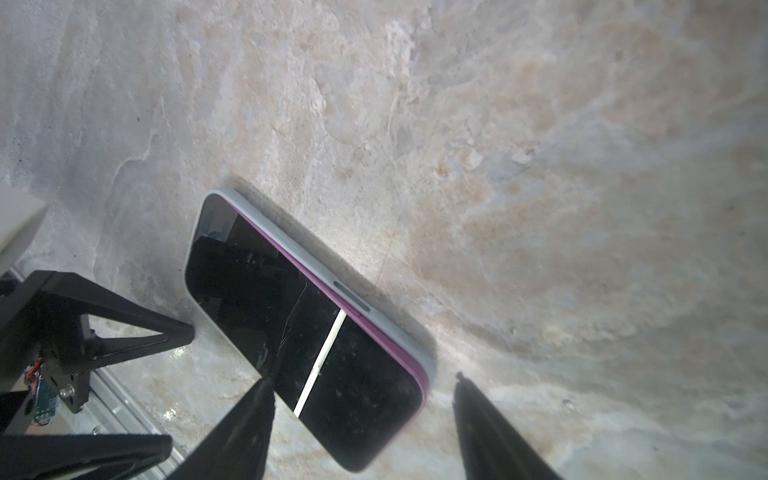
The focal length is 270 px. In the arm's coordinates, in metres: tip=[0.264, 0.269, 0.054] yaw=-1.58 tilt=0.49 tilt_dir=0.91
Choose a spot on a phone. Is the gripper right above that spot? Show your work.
Phone: pixel (350, 372)
Where the gripper would land: (382, 357)
Offset right in the picture ≈ -0.016 m
Offset up in the picture ≈ -0.011 m
Picture right, in the arm's axes = (cos(yaw), sin(yaw)) = (cos(-1.58), sin(-1.58)) = (-0.009, -1.000)
Picture up, in the arm's axes = (-sin(yaw), cos(yaw)) = (1.000, -0.009)
Move = offset right × picture right + offset up × picture up = -0.016 × (-0.009, -1.000) + (-0.011) × (1.000, -0.009) = (-0.011, 0.016) m
New position = tip + move = (0.264, 0.269) + (-0.011, 0.016) = (0.253, 0.285) m
Distance to move = √((-0.011)² + 0.016²) = 0.019 m
Lined up (within 0.02 m)? 0.019 < 0.02, so yes
